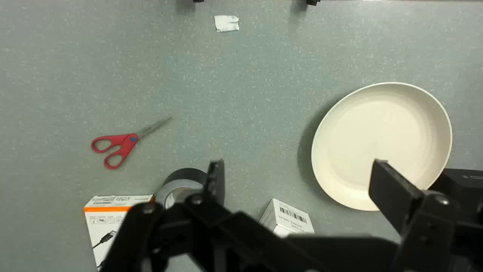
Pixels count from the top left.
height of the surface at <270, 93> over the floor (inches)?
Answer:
roughly 0 inches
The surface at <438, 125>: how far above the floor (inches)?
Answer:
roughly 1 inch
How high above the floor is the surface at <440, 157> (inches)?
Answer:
roughly 1 inch
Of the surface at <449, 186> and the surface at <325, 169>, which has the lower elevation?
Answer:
the surface at <325, 169>
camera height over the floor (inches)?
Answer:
roughly 20 inches
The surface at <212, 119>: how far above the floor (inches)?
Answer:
roughly 0 inches
